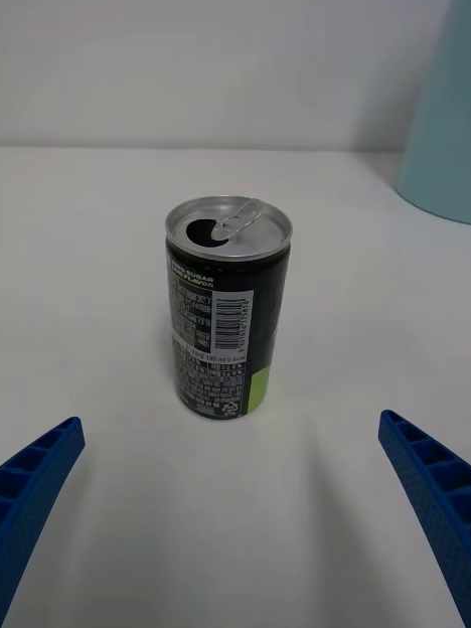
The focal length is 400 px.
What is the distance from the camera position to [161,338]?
0.839ft

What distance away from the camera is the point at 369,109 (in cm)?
53.1

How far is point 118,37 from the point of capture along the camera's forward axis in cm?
44.8

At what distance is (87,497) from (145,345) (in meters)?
0.10

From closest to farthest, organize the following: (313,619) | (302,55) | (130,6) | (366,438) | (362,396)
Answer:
(313,619), (366,438), (362,396), (130,6), (302,55)

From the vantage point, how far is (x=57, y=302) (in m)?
0.28

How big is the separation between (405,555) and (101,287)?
0.815 feet

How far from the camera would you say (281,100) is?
51.4cm

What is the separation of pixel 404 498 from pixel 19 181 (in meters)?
0.47

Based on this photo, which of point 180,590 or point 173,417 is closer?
point 180,590

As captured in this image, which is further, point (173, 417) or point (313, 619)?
point (173, 417)

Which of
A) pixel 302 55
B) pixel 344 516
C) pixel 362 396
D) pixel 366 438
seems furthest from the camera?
pixel 302 55

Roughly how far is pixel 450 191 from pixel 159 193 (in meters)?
0.30

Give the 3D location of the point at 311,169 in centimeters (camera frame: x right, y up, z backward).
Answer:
(9.6, 18.3, -50.0)

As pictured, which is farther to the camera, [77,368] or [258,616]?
[77,368]

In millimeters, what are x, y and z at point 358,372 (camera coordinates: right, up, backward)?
(74, -36, -239)

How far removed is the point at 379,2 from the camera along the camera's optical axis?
45.7 centimetres

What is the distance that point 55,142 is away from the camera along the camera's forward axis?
515mm

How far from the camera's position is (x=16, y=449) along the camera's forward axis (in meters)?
0.19

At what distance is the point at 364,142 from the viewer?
1.837 feet

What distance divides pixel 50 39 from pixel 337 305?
1.452 feet

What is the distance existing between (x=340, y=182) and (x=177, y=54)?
0.808ft

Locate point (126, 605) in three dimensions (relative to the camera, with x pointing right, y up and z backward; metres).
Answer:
(-0.040, -0.107, -0.144)
